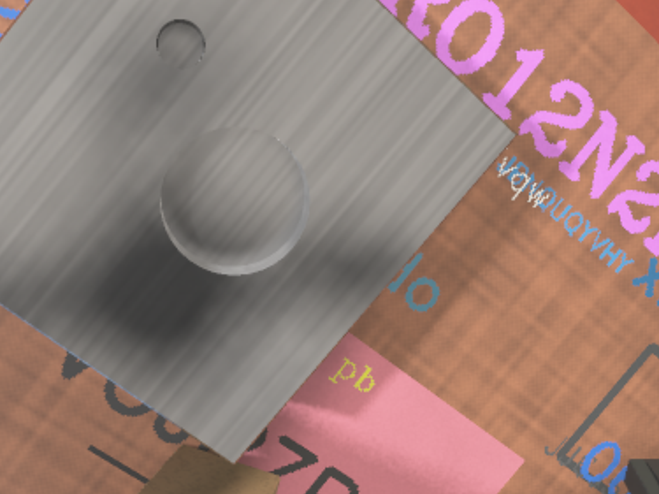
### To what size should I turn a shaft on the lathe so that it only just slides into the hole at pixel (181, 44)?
0.3 inches

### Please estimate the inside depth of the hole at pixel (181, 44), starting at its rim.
0.4 inches

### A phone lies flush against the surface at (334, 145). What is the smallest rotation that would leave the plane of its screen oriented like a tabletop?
0 degrees

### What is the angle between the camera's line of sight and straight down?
17 degrees

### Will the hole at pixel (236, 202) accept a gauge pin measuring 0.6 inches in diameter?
yes

